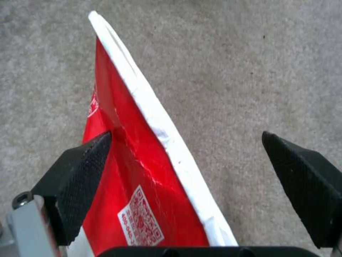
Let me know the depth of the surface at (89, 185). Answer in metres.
0.09 m
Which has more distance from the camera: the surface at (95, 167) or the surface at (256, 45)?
the surface at (256, 45)
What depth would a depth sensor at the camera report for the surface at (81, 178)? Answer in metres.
0.09 m
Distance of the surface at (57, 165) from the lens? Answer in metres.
0.08 m
